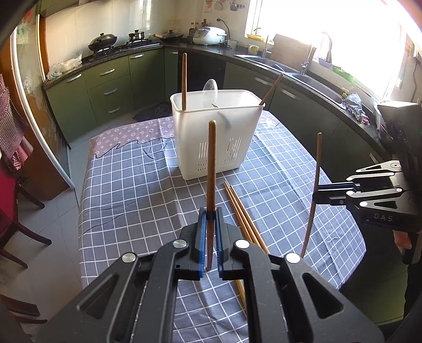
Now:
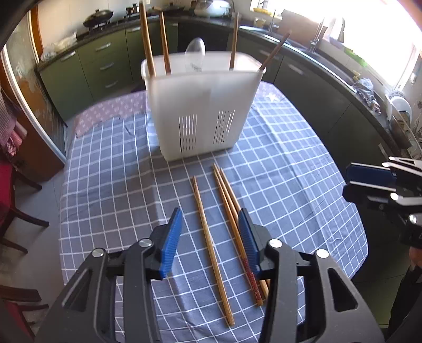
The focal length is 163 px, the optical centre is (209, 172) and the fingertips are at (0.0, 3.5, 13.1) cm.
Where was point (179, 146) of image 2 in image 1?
[197, 167]
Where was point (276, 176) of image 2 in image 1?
[276, 189]
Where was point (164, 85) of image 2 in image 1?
[191, 118]
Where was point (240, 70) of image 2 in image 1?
[246, 106]
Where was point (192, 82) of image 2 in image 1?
[211, 116]
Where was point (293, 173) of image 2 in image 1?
[290, 186]
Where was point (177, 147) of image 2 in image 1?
[196, 168]
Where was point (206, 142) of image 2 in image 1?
[218, 164]
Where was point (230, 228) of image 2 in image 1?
[242, 232]
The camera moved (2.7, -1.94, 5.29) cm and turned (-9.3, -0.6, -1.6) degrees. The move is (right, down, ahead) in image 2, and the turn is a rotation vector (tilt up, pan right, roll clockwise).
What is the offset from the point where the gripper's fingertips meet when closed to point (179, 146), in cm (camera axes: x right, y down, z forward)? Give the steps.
In image 1: (197, 167)
Lens distortion: small
With the camera's turn undone = (197, 167) rotated by (9.3, 0.6, 1.6) degrees = (199, 140)
Shift in x = 199 − 179 = 20 px
Pixels from centre = 199 − 209 = -10 px
Depth = (focal length × move right − pixels from centre × move ahead) / shift = (163 × 2.7 − (-10) × 5.29) / 20 = (440.1 − (-52.9)) / 20 = 493 / 20 = 24.6 cm
Right of the camera ≈ -4.7 cm
Down from the camera ≈ -4.1 cm
Offset = (right, down, depth) − fingertips = (-4.7, -4.1, 24.6) − (0.0, 3.5, 13.1) = (-4.7, -7.6, 11.5) cm
Would the fingertips close on that exact spot? no
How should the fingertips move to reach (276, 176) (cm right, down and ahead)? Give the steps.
In image 1: (276, 189)
Lens distortion: too large to triangulate
Depth ≈ 27.8 cm
Right of the camera ≈ 12.2 cm
Down from the camera ≈ 0.6 cm
Offset = (right, down, depth) − fingertips = (12.2, 0.6, 27.8) − (0.0, 3.5, 13.1) = (12.2, -2.9, 14.7) cm
Would the fingertips close on that exact spot? no
